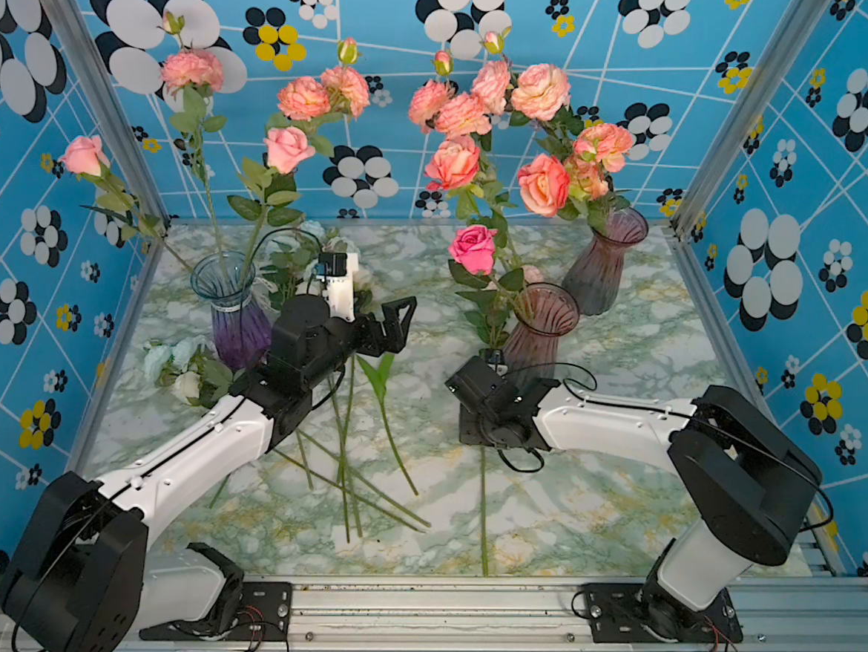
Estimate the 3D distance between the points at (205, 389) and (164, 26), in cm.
57.8
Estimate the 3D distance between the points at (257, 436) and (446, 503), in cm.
40.8
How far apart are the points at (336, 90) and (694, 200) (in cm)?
86.0
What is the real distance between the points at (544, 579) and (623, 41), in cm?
87.5
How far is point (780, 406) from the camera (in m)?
0.97
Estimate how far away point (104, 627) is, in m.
0.42
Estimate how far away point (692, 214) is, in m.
1.21
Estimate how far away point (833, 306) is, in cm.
85.8
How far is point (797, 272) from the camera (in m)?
0.93
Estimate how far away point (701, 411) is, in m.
0.51
